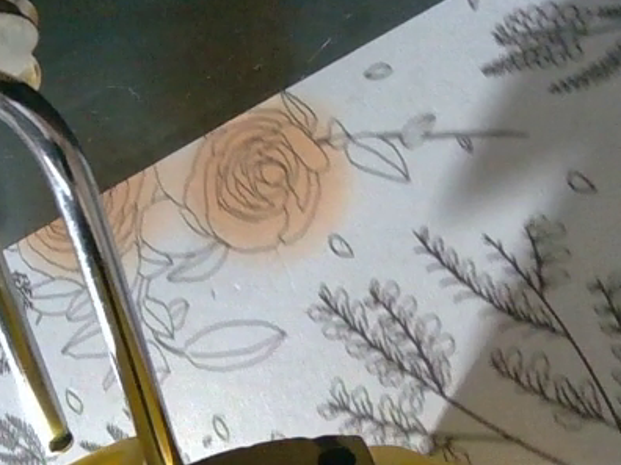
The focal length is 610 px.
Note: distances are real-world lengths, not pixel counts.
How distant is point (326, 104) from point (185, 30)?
2.8cm

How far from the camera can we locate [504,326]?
96 millimetres

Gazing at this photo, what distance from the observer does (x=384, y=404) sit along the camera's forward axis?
0.101 meters

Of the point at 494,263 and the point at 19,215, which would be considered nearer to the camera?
the point at 494,263

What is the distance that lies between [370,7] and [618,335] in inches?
2.44

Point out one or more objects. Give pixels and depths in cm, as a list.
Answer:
- shackle (93, 232): 6.8 cm

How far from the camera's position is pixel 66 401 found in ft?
0.405

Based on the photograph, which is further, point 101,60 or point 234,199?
point 234,199

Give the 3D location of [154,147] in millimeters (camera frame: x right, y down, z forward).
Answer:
(-29, -16, 114)

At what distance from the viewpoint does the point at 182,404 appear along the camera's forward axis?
114 millimetres

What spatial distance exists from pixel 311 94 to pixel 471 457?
0.215 ft

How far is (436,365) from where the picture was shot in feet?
0.325

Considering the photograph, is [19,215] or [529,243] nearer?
[529,243]

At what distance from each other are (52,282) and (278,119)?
6.0 centimetres

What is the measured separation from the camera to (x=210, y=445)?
0.368 ft

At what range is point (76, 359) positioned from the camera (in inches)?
4.85

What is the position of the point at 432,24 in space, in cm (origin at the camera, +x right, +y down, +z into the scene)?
(2.0, -3.4, 10.2)

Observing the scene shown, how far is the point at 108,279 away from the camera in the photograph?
70mm
